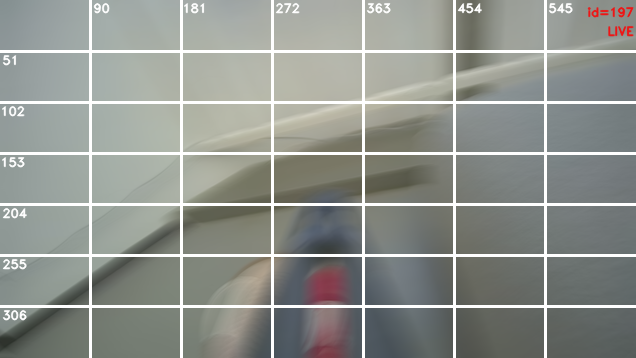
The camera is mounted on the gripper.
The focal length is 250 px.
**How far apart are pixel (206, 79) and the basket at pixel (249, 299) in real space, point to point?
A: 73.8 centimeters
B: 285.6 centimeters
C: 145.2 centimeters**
A

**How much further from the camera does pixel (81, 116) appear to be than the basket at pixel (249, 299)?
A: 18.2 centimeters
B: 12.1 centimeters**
A

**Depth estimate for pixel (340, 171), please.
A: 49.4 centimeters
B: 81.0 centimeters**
B

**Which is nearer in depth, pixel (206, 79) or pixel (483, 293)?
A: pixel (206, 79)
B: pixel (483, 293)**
B

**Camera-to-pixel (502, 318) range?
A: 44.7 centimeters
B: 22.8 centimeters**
B

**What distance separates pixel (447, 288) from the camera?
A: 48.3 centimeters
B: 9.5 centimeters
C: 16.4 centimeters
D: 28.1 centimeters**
A

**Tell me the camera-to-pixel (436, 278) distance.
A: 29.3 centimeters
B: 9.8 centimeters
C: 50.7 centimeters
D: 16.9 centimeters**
C

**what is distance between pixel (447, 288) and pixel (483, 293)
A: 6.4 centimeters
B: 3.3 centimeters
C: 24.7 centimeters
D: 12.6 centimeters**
C

